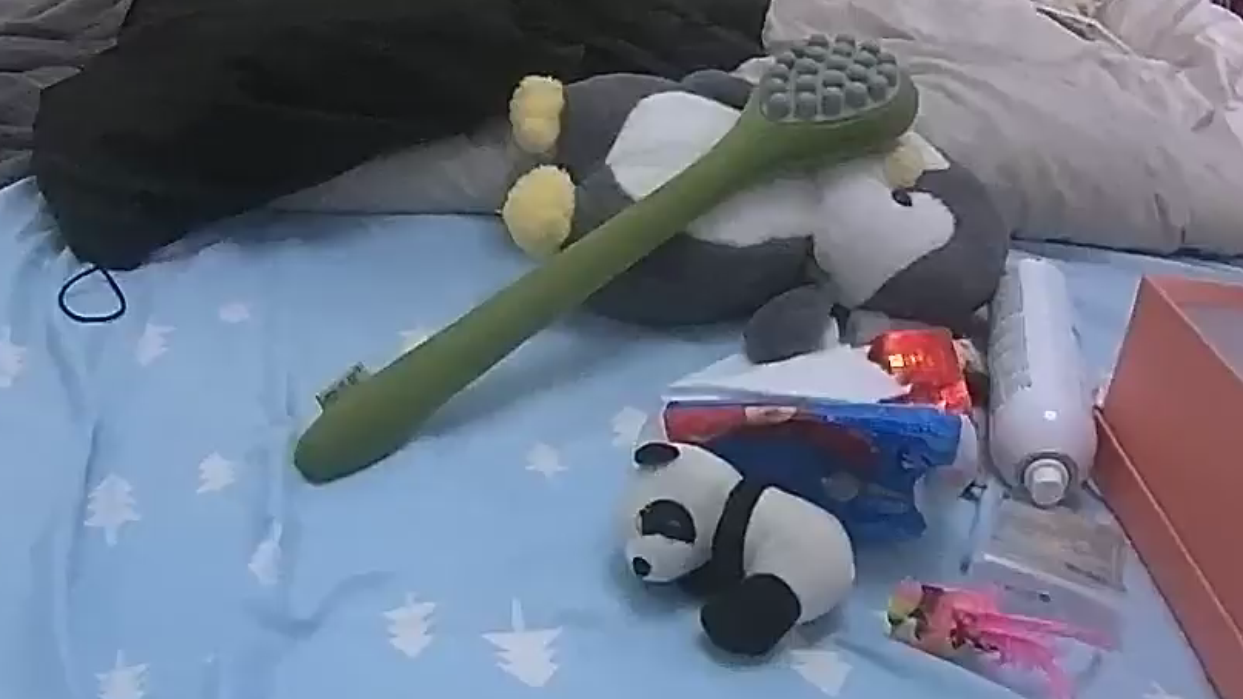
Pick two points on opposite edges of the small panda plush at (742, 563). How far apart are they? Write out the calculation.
Actual size ~ 10.0 cm
Opposite edges: (625, 503), (831, 609)
Size in pixels = sqrt((831 - 625)**2 + (609 - 503)**2) = 232 px
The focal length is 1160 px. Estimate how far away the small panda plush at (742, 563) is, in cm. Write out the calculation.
Distance from the camera = focal length * actual size / size in pixels = 1160 * 10.0 / 232 = 50.0 cm
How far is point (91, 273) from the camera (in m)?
0.70
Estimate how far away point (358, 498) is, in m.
0.55
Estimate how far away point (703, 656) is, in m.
0.49
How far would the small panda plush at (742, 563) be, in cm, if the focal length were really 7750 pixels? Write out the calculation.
Distance from the camera = focal length * actual size / size in pixels = 7750 * 10.0 / 232 = 334.1 cm
